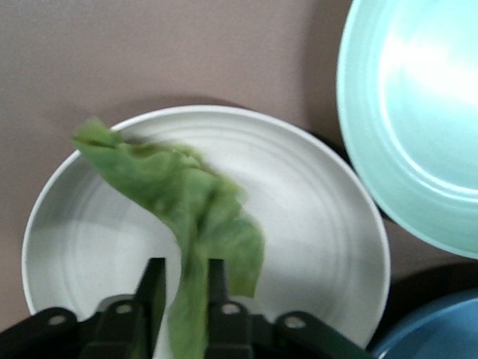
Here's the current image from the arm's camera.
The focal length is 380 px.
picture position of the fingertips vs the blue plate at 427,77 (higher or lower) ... Lower
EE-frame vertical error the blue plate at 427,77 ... 96 mm up
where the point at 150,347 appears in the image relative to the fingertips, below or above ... Below
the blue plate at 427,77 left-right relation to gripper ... Right
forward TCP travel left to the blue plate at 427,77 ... 30 mm
